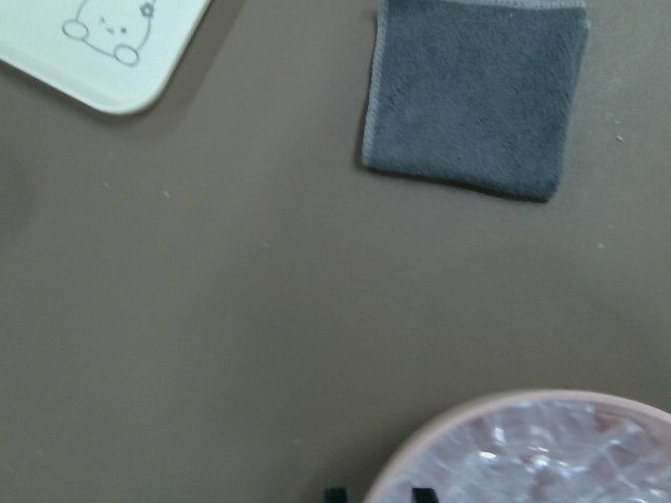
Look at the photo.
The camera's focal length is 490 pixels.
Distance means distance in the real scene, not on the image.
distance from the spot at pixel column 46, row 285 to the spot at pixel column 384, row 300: 9 inches
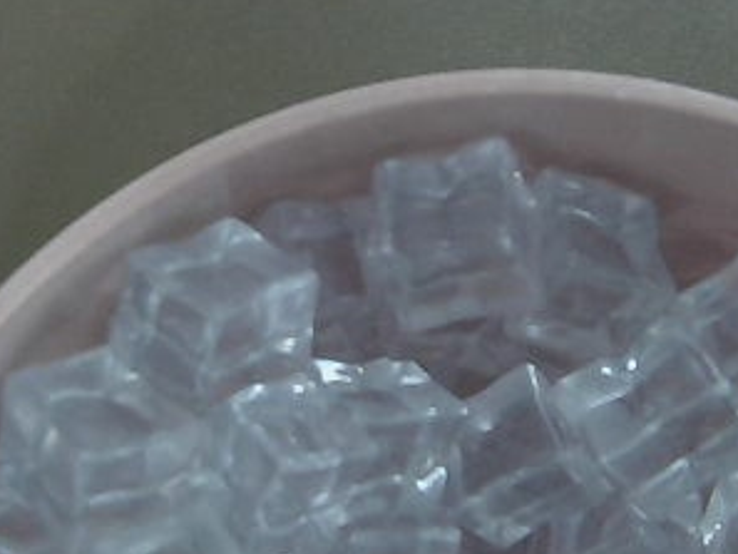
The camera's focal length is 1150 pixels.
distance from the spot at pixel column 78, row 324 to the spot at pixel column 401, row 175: 2 inches
